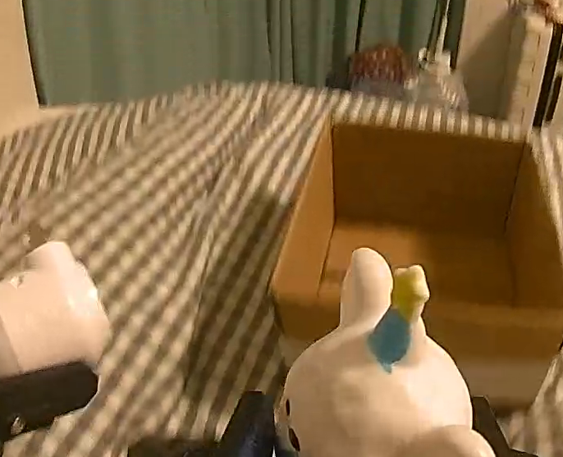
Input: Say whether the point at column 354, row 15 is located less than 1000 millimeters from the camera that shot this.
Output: No.
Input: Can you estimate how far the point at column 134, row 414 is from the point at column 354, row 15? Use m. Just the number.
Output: 2.326
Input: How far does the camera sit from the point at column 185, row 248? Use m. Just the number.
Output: 0.435
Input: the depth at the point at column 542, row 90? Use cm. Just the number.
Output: 173.1
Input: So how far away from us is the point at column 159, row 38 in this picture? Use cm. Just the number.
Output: 142.5
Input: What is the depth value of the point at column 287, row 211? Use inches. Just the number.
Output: 19.9
